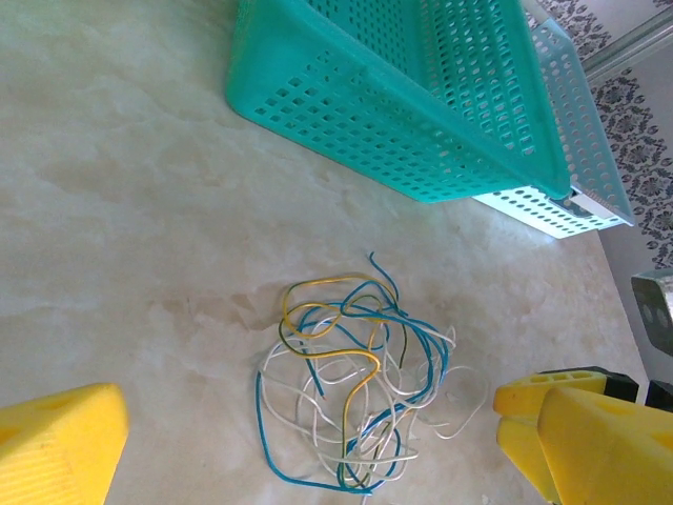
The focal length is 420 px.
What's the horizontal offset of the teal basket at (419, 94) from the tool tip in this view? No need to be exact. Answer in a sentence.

Relative to the jaws, the side-to-side position of the teal basket is 4 cm to the right.

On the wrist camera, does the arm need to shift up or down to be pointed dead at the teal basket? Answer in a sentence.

Going by the hand-eye camera, the hand must shift toward the teal basket up.

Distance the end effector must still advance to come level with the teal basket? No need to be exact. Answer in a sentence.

The approach depth from the fingertips to the teal basket is about 15 cm.

